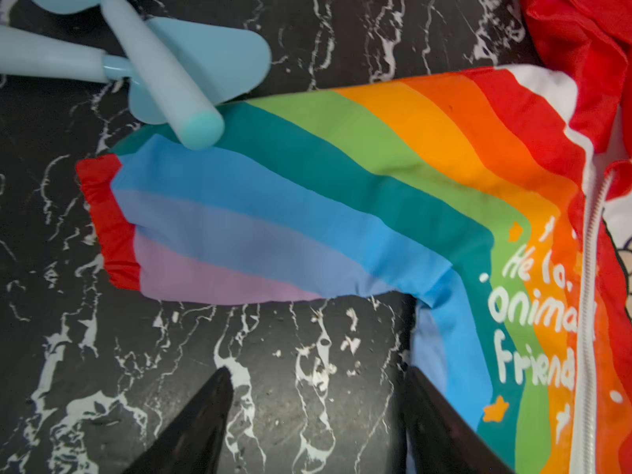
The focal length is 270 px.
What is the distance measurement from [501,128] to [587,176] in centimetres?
11.0

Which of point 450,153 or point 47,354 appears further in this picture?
point 450,153

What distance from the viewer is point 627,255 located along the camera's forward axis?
0.243 m

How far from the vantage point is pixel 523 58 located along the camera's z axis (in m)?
0.255

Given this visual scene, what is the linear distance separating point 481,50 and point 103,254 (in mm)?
337

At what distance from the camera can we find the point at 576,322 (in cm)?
23.1

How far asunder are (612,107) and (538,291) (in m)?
0.182

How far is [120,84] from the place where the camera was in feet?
0.560

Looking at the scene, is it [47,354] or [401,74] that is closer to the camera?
[47,354]

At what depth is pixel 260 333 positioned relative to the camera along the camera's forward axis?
180mm

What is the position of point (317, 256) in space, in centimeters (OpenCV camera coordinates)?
(0.1, 1.2, 17.5)

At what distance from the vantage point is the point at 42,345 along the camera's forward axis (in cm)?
15.2

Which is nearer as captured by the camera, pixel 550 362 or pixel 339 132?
pixel 339 132

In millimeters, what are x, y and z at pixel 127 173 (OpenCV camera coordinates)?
(-103, -32, 147)

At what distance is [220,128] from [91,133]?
86mm

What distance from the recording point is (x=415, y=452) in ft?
0.269

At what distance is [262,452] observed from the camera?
0.575ft

